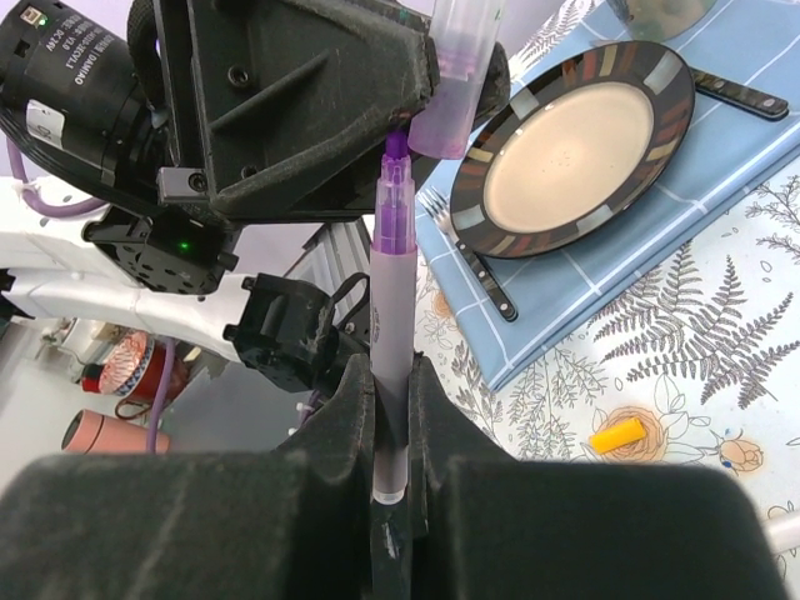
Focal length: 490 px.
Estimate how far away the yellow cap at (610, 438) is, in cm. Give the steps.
Actual size ≈ 3.1 cm
Edge pixels: (592, 445), (642, 426)
Size in pixels = √((642 − 592)² + (445 − 426)²) = 53 px
Depth = focal length × actual size ÷ size in pixels = 490 × 3.1 ÷ 53 = 28.7 cm
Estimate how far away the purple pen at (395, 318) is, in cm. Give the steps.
Actual size ≈ 1.0 cm
Edge pixels: (372, 317), (414, 319)
Size in pixels = √((414 − 372)² + (319 − 317)²) = 42 px
Depth = focal length × actual size ÷ size in pixels = 490 × 1.0 ÷ 42 = 11.7 cm
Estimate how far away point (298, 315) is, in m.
0.404
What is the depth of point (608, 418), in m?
0.309
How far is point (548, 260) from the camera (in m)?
0.398
